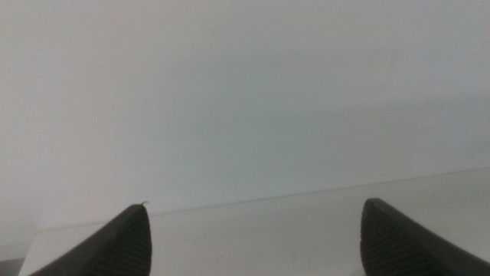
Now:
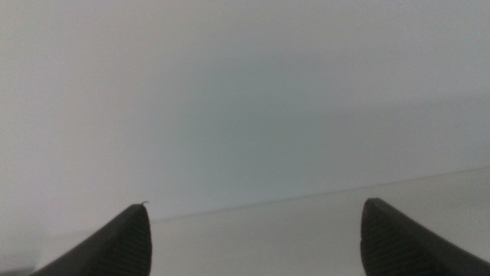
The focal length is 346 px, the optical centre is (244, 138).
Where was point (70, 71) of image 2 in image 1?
[68, 62]
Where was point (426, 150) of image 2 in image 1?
[424, 151]
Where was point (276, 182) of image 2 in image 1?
[274, 179]
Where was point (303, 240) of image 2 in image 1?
[300, 238]
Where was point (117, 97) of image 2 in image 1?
[116, 90]
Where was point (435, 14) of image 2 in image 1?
[438, 15]
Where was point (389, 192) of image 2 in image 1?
[386, 193]
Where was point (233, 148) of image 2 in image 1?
[231, 144]
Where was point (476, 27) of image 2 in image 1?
[478, 29]
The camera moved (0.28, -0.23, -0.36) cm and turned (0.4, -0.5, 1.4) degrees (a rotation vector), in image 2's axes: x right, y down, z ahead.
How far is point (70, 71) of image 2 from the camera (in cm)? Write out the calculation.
In image 1: (68, 62)
Lens distortion: small
With the camera's turn undone = (68, 62) rotated by (-0.4, 0.5, -1.4) degrees = (70, 69)
Shift in y = 69 − 71 = -2 px, too small to triangulate
Depth by eye ≈ 48.1 cm
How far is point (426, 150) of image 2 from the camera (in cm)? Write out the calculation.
In image 1: (424, 151)
Lens distortion: small
With the camera's turn undone = (424, 151) rotated by (-0.4, 0.5, -1.4) degrees = (428, 149)
Shift in x = 428 − 426 = 2 px, too small to triangulate
Depth by eye ≈ 70.6 cm
